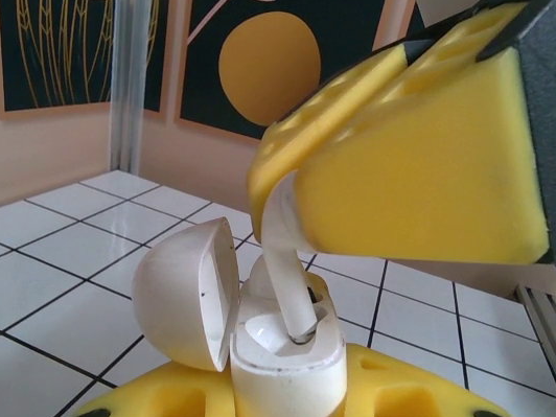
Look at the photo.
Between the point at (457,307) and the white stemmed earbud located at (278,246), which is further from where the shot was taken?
point at (457,307)

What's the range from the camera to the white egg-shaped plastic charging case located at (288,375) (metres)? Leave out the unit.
0.06

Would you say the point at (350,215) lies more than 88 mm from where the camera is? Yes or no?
no

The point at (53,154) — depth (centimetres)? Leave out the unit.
66

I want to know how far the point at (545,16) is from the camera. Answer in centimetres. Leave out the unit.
7

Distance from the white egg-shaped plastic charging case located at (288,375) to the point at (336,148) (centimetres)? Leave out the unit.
4

